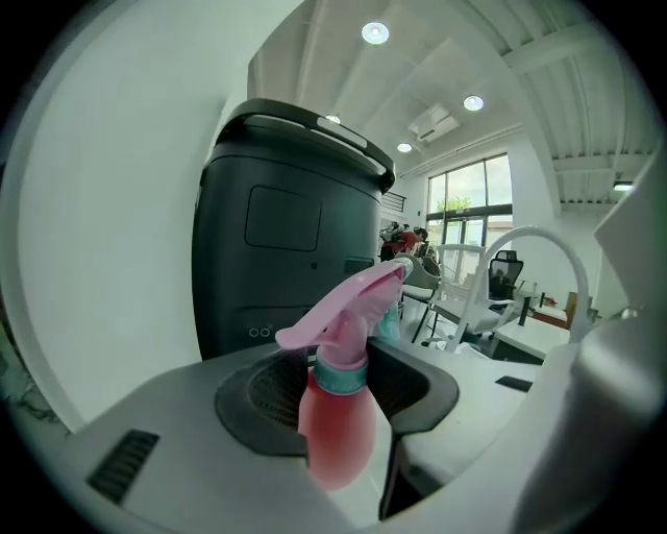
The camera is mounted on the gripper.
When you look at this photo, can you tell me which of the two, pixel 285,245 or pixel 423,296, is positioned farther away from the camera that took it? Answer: Pixel 423,296
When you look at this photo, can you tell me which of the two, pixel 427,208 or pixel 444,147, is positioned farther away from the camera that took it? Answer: Pixel 427,208
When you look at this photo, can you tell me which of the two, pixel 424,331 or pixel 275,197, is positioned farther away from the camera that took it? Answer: Pixel 424,331
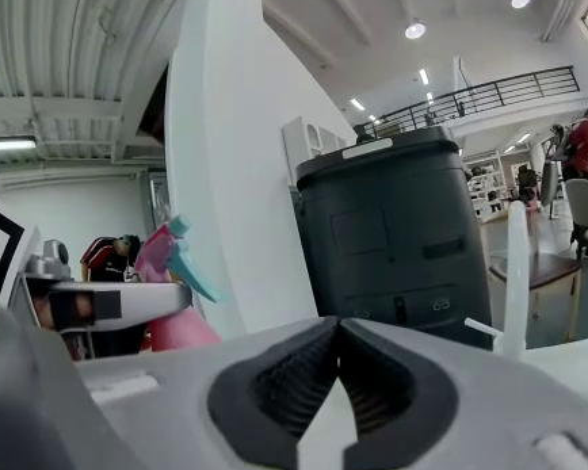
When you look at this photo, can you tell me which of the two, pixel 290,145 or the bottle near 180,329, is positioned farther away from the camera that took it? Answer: Pixel 290,145
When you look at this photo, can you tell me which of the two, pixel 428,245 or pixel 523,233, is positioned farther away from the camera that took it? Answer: Pixel 428,245
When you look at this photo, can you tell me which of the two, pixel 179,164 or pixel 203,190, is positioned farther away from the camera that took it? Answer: Pixel 179,164
